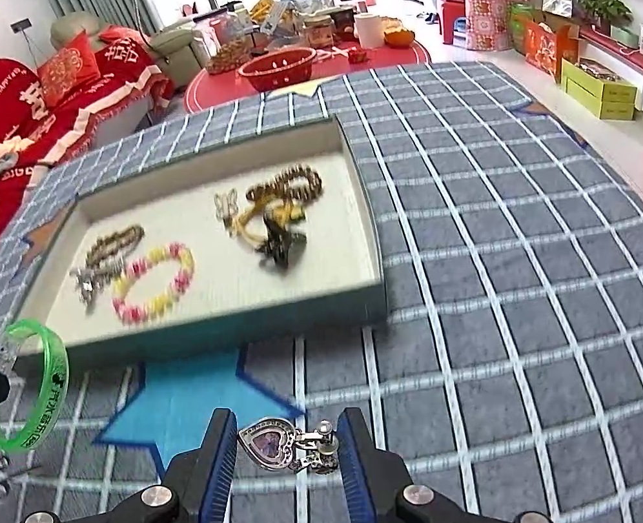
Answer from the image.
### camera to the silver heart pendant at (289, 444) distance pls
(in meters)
~0.117 m

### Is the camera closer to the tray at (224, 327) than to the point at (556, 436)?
no

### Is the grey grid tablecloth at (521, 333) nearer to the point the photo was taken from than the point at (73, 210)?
yes

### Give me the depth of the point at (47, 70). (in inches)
~68.1 in

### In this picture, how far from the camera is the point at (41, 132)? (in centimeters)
~135.3 cm

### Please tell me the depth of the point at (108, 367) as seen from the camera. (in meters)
~0.236 m

